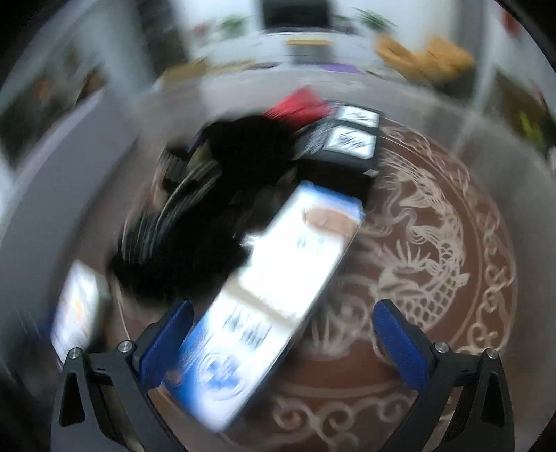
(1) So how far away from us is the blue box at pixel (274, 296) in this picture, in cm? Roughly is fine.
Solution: 10 cm
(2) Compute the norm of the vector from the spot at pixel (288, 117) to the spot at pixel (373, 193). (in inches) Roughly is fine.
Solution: 3 in
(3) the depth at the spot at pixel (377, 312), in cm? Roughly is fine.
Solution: 10 cm
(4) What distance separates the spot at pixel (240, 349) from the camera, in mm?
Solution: 84 mm
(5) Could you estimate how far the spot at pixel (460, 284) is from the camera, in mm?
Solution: 105 mm
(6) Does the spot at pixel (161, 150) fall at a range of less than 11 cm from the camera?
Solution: no
